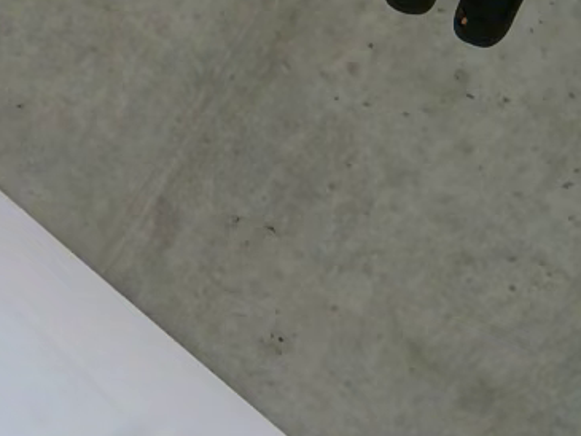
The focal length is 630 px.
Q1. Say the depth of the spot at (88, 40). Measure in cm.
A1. approximately 71.2 cm

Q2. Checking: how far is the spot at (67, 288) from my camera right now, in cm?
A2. approximately 64.0 cm

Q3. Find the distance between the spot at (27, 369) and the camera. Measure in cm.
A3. approximately 48.3 cm

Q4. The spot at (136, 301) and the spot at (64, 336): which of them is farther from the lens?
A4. the spot at (136, 301)

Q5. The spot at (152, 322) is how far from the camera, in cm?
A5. approximately 70.1 cm

